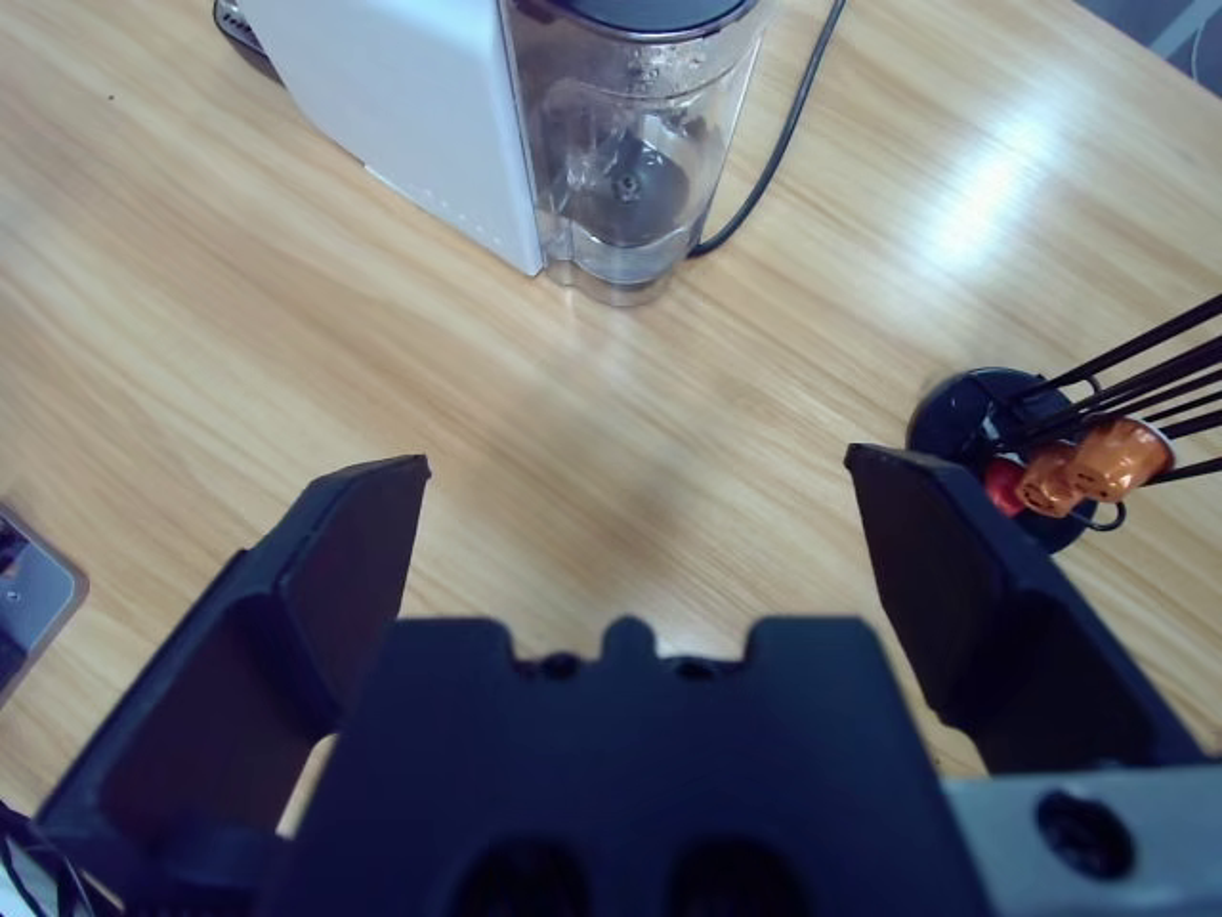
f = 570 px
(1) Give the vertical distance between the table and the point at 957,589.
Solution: 22.3 centimeters.
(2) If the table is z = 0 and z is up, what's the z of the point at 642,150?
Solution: 11.8 centimeters.
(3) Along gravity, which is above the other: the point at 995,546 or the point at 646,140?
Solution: The point at 995,546.
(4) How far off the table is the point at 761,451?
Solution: 0.0 centimeters.
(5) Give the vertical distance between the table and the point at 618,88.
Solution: 14.8 centimeters.
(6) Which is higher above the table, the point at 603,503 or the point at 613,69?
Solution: The point at 613,69.
